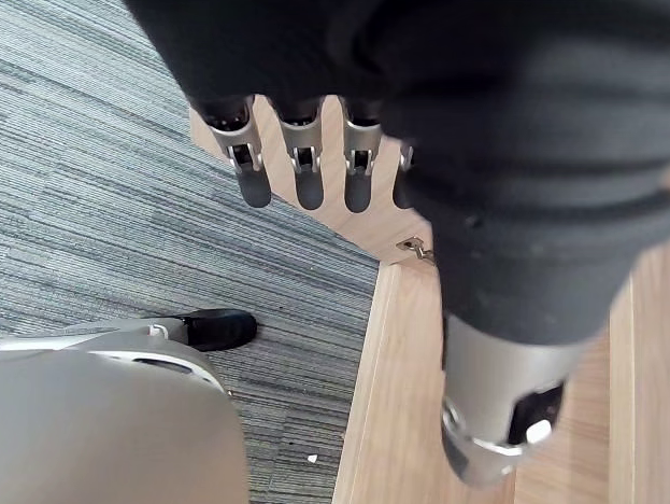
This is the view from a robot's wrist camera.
In this photo, does point (186, 429) lie less than 20 cm from the point the shot was taken from?

yes

In this photo, does point (36, 301) lie less than 30 cm from the point the shot was taken from?

no

In this photo, does point (59, 366) lie less than 30 cm from the point the shot was taken from?

yes

In this photo, does point (283, 114) lie less than 17 cm from the point the shot was taken from?

yes

In this photo, does point (417, 445) lie less than 34 cm from the point the shot was taken from?

no

